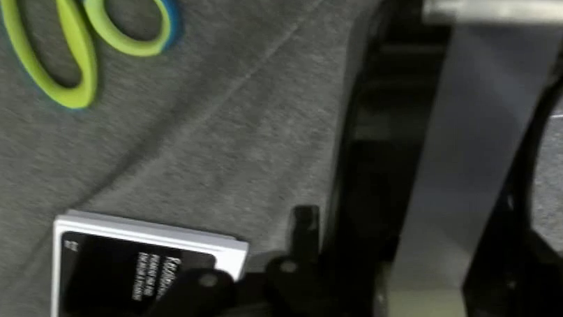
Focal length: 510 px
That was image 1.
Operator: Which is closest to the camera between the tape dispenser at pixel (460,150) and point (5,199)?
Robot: The tape dispenser at pixel (460,150) is closer.
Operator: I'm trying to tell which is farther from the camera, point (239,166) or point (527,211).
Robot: Point (239,166), by depth.
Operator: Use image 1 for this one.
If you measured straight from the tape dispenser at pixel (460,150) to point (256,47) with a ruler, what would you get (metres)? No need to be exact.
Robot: 0.18 m or so.
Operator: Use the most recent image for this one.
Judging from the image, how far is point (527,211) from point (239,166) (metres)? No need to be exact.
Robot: Just about 0.21 m.
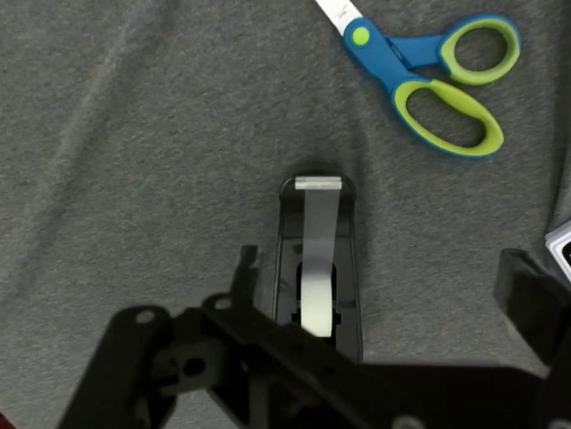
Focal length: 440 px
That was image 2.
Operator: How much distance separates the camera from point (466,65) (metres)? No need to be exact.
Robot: I'd estimate 0.27 m.
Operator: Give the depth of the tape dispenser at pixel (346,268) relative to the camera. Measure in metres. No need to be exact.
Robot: About 0.27 m from the camera.
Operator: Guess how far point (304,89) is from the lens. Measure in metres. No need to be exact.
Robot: Depth: 0.28 m.
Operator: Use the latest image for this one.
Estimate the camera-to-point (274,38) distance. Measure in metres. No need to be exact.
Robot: About 0.27 m.
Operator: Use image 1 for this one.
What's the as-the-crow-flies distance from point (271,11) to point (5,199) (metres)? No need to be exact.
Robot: roughly 0.20 m
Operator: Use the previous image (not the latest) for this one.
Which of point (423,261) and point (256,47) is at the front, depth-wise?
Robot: Point (423,261) is closer to the camera.
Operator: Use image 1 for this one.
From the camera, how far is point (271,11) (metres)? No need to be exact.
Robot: Somewhere near 0.26 m.
